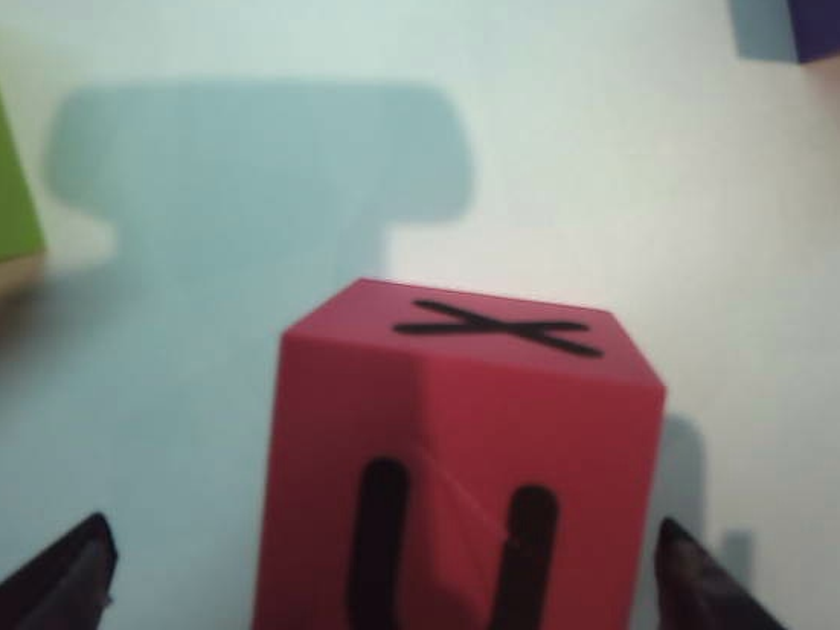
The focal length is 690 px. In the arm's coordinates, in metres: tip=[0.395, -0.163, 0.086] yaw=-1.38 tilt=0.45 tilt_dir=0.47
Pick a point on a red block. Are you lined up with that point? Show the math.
Red block: at (456, 461)
Spot straight below the gripper: (379, 543)
Gap right in the picture ~ 0.011 m
Gap up in the picture ~ 0.013 m
Picture right, in the arm's axes = (cos(yaw), sin(yaw)) = (cos(-1.38), sin(-1.38)) = (0.190, -0.982)
Picture up, in the arm's axes = (-sin(yaw), cos(yaw)) = (0.982, 0.190)
Move = gap right * picture right + gap up * picture up = 0.011 * (0.190, -0.982) + 0.013 * (0.982, 0.190) = (0.015, -0.008) m
Goal = tip + move = (0.395, -0.163) + (0.015, -0.008) = (0.410, -0.171) m
Length of the move = sqrt(0.015**2 + (-0.008)**2) = 0.017 m
Lined up (within 0.02 m)? 0.017 < 0.02, so yes
